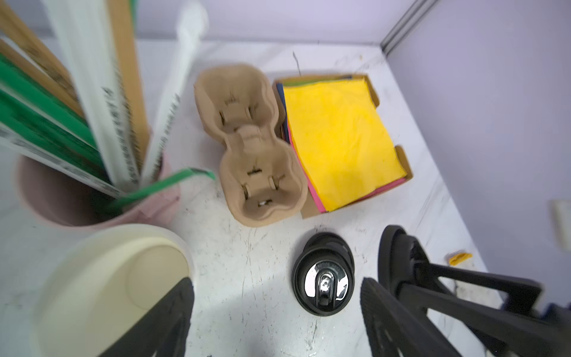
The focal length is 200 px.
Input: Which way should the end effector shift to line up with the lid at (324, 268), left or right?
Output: Right.
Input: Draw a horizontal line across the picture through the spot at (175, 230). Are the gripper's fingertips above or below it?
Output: Below.
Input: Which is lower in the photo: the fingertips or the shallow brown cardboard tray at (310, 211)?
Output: The fingertips.
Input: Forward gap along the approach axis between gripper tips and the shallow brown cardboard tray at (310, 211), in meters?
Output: Approximately 0.176 m.
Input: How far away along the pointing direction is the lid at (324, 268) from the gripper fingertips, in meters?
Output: Approximately 0.129 m.
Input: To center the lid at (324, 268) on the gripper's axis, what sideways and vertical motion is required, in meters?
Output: 0.059 m right / 0.141 m down.
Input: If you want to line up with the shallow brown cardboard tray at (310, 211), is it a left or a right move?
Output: Right.
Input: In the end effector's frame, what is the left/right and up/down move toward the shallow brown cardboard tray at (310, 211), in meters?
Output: 0.043 m right / 0.087 m down.
